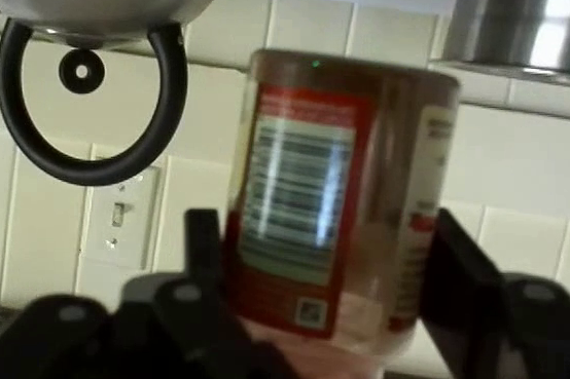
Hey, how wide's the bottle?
Roughly 3.9 centimeters
